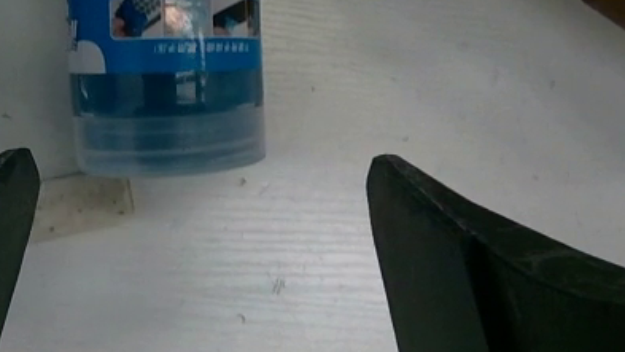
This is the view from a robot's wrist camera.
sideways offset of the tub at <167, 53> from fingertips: left by 1.0 centimetres
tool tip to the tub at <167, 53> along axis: 4.1 centimetres
